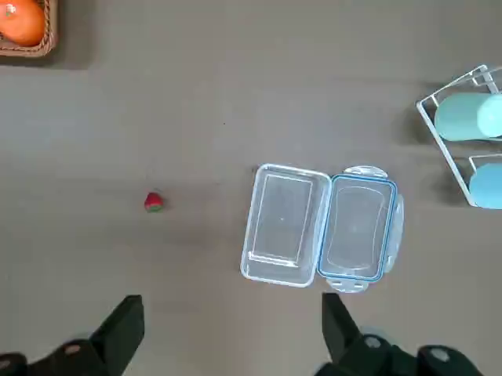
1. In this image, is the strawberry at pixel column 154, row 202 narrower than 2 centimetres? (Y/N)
N.
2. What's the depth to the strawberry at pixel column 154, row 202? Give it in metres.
The strawberry at pixel column 154, row 202 has a depth from the camera of 0.560 metres.
